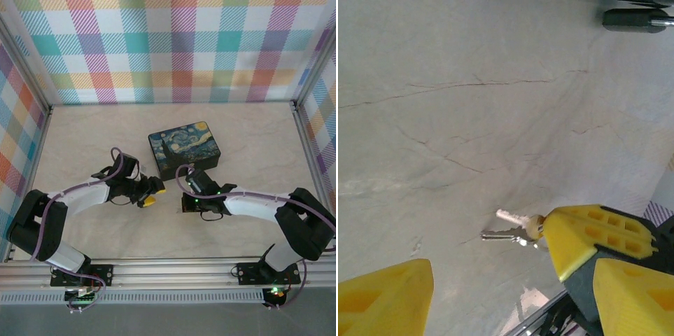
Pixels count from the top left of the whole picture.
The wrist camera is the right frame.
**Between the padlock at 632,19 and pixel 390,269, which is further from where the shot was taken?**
The padlock at 632,19.

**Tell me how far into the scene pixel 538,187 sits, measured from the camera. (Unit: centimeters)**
21.5 centimeters.

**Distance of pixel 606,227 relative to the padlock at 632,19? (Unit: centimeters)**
12.5 centimeters.

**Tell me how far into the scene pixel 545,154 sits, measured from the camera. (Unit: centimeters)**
20.2 centimeters.

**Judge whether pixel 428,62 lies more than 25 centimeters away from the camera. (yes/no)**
No.

